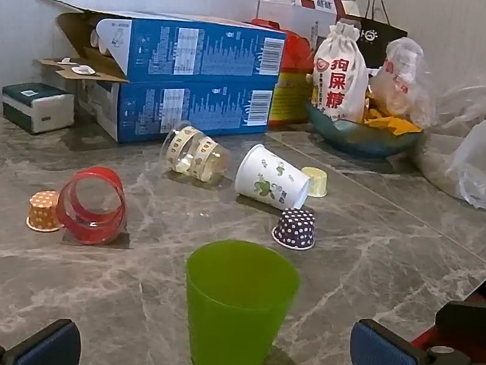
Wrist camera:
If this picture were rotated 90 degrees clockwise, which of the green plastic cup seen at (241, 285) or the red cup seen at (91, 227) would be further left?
the green plastic cup
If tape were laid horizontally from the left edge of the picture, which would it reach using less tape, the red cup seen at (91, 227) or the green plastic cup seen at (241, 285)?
the red cup
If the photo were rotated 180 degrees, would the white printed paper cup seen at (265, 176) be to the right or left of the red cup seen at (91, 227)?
left
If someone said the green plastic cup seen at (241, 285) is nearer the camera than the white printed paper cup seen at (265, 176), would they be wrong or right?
right
